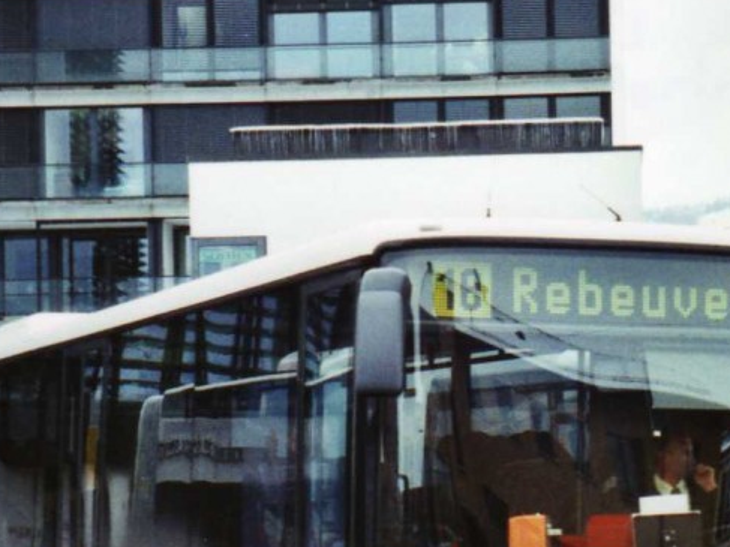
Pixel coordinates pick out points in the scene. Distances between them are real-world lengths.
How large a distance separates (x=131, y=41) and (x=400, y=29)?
6.86 metres

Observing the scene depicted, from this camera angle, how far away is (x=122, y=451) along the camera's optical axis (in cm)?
1290

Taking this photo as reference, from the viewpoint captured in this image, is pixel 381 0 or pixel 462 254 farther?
pixel 381 0

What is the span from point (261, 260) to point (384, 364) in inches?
84.3

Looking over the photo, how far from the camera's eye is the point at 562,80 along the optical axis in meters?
53.1

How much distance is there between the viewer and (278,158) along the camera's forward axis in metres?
48.6

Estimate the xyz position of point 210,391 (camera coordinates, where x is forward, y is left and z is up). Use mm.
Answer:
(11056, 802, -617)

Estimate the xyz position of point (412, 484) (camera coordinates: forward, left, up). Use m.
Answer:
(8.56, -0.19, -0.86)

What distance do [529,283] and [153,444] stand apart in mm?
3929

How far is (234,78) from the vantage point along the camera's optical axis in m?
53.9

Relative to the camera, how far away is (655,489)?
872 cm

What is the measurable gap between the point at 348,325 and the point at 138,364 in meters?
3.73

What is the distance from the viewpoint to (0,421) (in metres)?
16.6

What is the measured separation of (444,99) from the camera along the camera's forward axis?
5336 cm

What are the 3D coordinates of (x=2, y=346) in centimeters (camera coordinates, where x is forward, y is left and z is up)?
(1674, 283, -58)

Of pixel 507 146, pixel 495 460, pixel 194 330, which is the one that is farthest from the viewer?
pixel 507 146

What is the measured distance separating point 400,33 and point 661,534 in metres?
45.4

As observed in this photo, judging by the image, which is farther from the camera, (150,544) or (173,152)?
(173,152)

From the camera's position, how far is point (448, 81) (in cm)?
5329

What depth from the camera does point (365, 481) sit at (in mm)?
8615

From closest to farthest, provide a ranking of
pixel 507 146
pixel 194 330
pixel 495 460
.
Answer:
pixel 495 460, pixel 194 330, pixel 507 146

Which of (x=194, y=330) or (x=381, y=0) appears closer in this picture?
(x=194, y=330)

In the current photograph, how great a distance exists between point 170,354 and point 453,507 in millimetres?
3640
